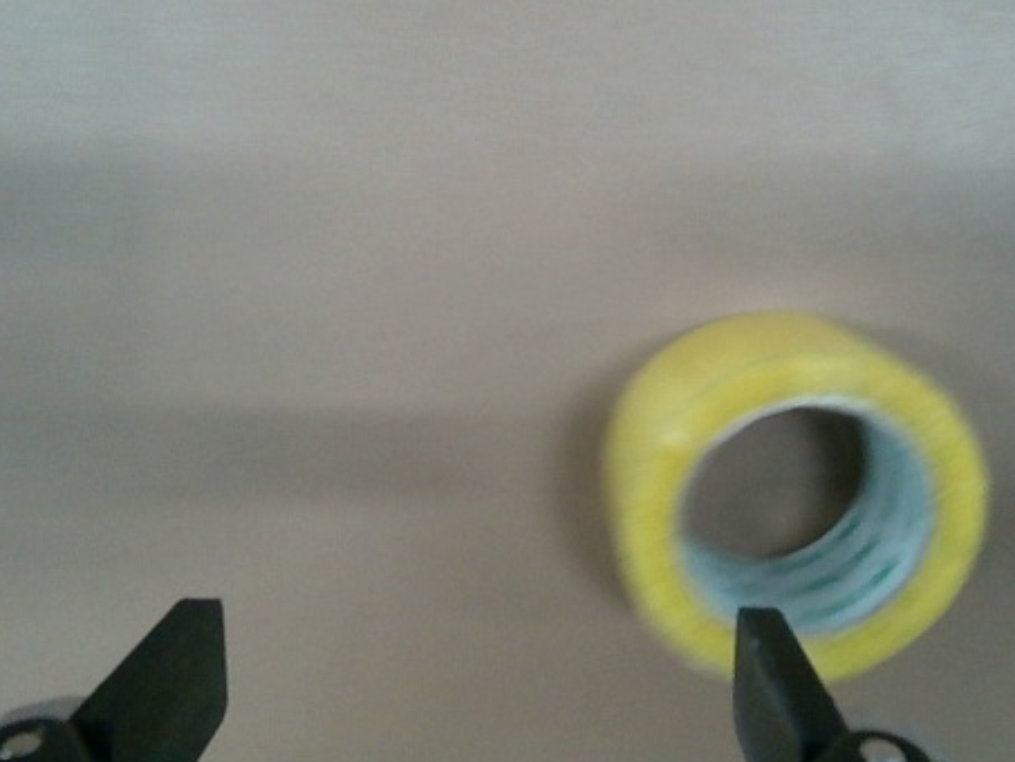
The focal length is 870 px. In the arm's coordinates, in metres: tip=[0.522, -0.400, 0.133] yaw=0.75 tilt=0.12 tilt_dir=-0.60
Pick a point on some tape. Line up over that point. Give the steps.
Tape: pixel (890, 568)
Spot straight below the gripper: (494, 426)
Offset right in the image: about 0.123 m
Offset up in the image: about -0.037 m
Image right, in the arm's axes = (cos(yaw), sin(yaw)) = (cos(0.75), sin(0.75)) = (0.732, 0.682)
Image up, in the arm's axes = (-sin(yaw), cos(yaw)) = (-0.682, 0.732)
Move = offset right * image right + offset up * image up = 0.123 * (0.732, 0.682) + (-0.037) * (-0.682, 0.732) = (0.115, 0.057) m
New position = tip + move = (0.522, -0.400) + (0.115, 0.057) = (0.637, -0.343) m
Distance to move = sqrt(0.115^2 + 0.057^2) = 0.128 m
Lined up to begin with (within 0.02 m)? 0.128 >= 0.02, so no
